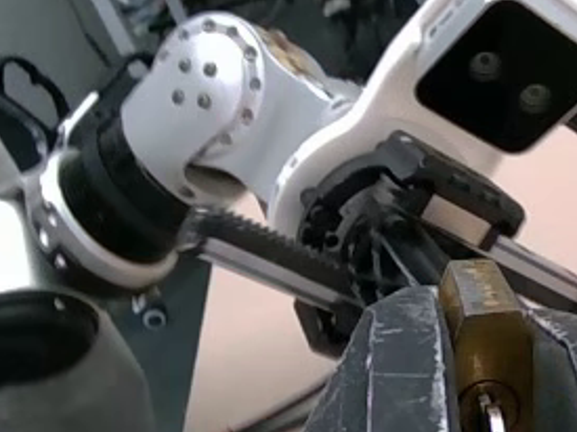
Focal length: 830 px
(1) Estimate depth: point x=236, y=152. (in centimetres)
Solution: 30.8 cm.
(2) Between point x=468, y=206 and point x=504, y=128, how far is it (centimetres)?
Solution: 3.1 cm.
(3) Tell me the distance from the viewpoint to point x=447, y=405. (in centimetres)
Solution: 6.7 cm.
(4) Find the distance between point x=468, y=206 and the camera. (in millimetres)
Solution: 210 mm.
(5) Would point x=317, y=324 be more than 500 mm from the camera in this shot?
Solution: No.
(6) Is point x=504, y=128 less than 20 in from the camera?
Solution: Yes.
